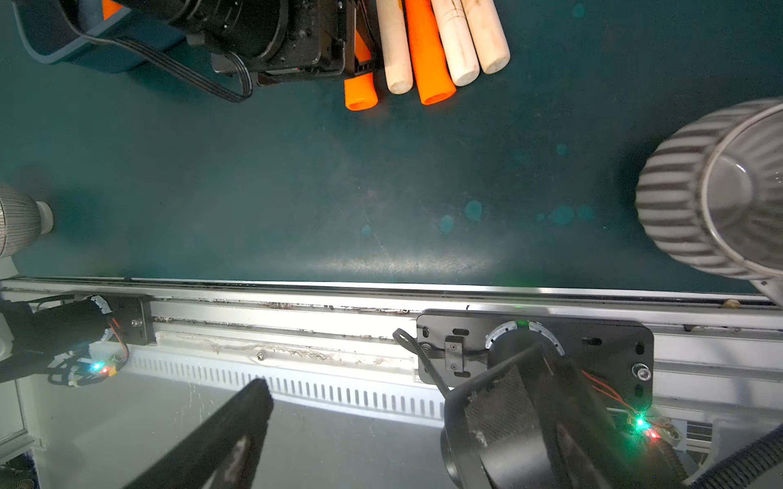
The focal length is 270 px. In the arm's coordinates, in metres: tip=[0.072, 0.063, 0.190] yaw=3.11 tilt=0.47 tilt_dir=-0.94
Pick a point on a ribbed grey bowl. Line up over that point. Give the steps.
Ribbed grey bowl: at (712, 190)
Where the gripper would land: (449, 279)
Gap right in the image ≈ 0.154 m
Gap up in the image ≈ 0.073 m
Image right, in the arm's axes = (cos(yaw), sin(yaw)) = (cos(3.11), sin(3.11)) = (-1.000, 0.032)
Image up, in the arm's axes = (-sin(yaw), cos(yaw)) = (-0.032, -1.000)
Move = gap right * image right + gap up * image up = 0.154 * (-1.000, 0.032) + 0.073 * (-0.032, -1.000) = (-0.156, -0.068) m
Goal = tip + move = (0.072, 0.063) + (-0.156, -0.068) = (-0.084, -0.005) m
Length of the move = sqrt((-0.156)^2 + (-0.068)^2) = 0.170 m
Lined up before moving (within 0.02 m)? 0.170 >= 0.02, so no
